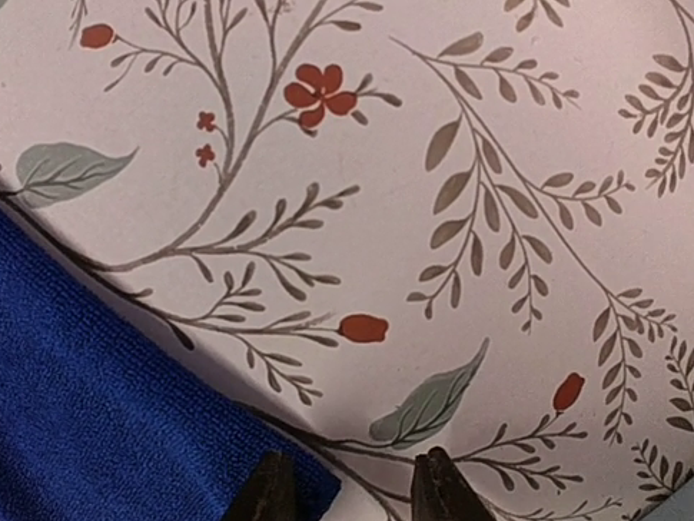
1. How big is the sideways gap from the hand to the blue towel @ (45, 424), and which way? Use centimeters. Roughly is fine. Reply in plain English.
The sideways correction needed to align the end effector with the blue towel @ (45, 424) is 8 centimeters left.
